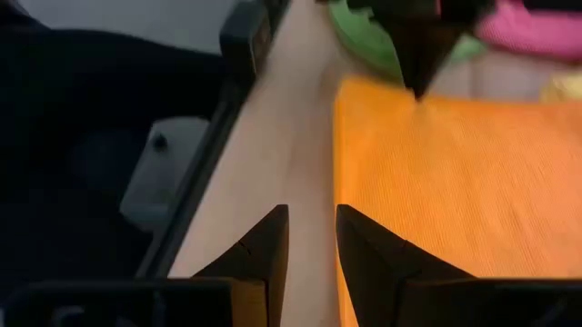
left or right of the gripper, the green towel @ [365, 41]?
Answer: Right, judging by the image.
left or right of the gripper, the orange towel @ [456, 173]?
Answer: Right, judging by the image.
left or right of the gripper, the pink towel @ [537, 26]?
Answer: Right, judging by the image.
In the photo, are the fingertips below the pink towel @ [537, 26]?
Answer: Yes.
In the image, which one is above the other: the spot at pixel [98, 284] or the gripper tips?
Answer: The gripper tips appear above the spot at pixel [98, 284] in the image.
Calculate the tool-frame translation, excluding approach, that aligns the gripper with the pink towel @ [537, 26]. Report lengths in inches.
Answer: The alignment correction needed for the pink towel @ [537, 26] in the gripper's frame is 9.5 in right and 3.3 in up.
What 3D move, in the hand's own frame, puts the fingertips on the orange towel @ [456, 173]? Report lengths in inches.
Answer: You'd move 5.0 in right, 1.4 in down and 5.2 in forward.
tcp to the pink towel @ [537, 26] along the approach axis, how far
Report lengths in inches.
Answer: The pink towel @ [537, 26] is 9.2 in ahead.
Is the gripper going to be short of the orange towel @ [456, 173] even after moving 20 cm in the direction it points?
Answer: no
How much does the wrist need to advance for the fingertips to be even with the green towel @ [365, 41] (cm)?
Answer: The green towel @ [365, 41] is 21.2 cm ahead.
